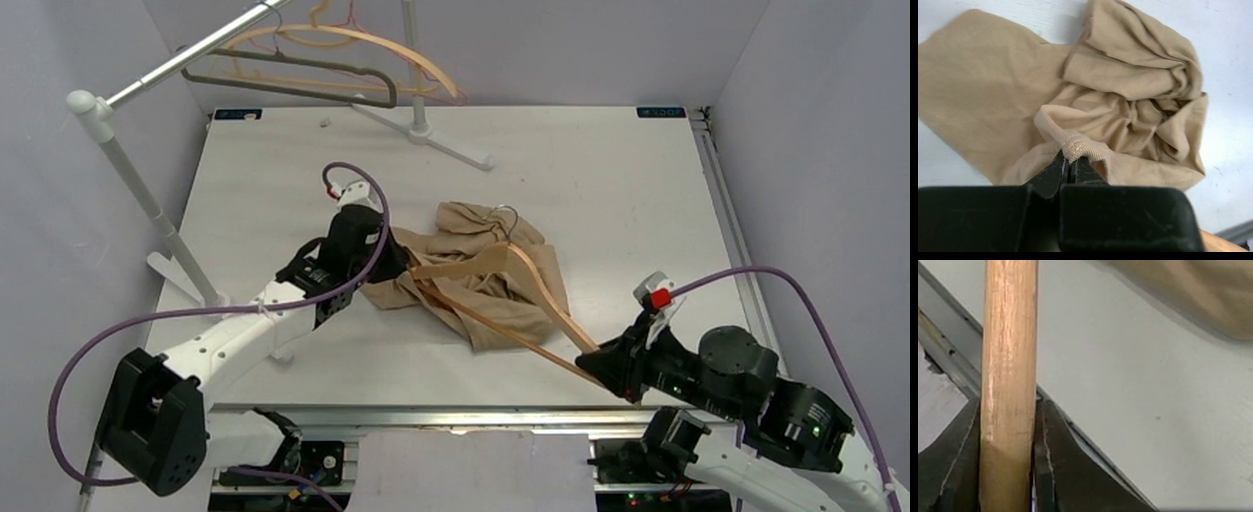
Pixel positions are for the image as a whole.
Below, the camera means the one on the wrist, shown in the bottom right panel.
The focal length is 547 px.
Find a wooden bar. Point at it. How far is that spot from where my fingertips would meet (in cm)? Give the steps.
Where the fingertips would meet: at (1013, 410), depth ~ 14.9 cm
Wooden bar: at (1008, 287), depth ~ 11.3 cm
Ahead = object depth - fingertip depth = 11.3 - 14.9 = -3.6 cm
Right of the fingertips ~ 0.1 cm
Down from the fingertips ~ -2.9 cm
Straight-line distance = sqrt(ahead**2 + right**2 + down**2) = sqrt((-3.6)**2 + 0.1**2 + (-2.9)**2) = 4.6 cm
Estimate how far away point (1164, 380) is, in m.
0.356
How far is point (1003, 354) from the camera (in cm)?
11.1
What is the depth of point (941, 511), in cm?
7.5
